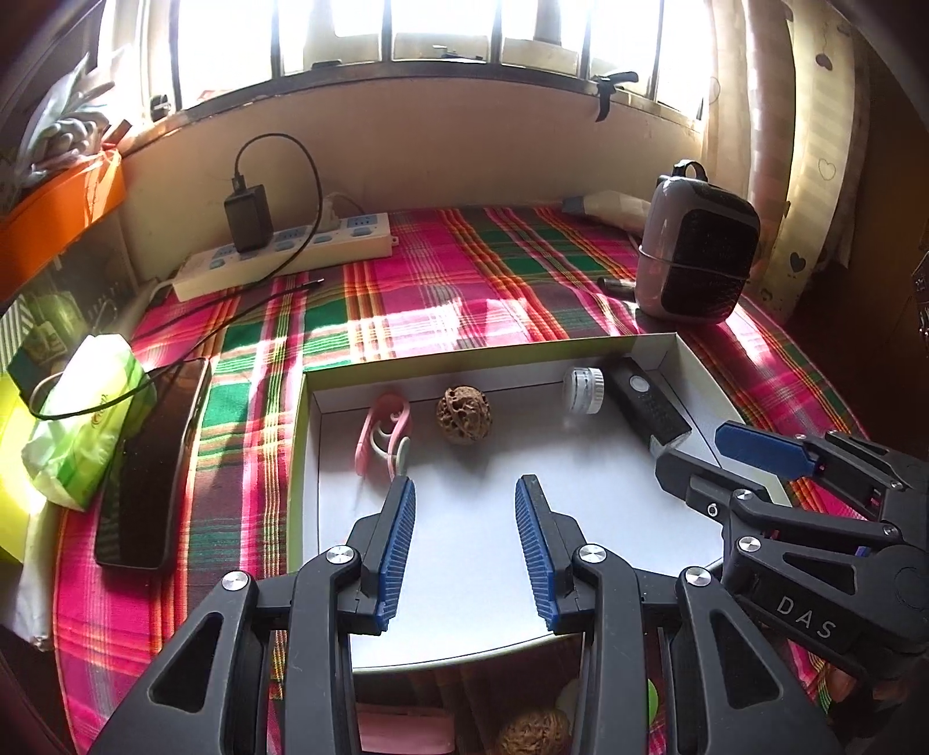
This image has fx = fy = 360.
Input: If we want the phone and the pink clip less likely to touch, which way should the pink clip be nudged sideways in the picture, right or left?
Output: Right.
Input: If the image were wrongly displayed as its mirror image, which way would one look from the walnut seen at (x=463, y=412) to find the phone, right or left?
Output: Right.
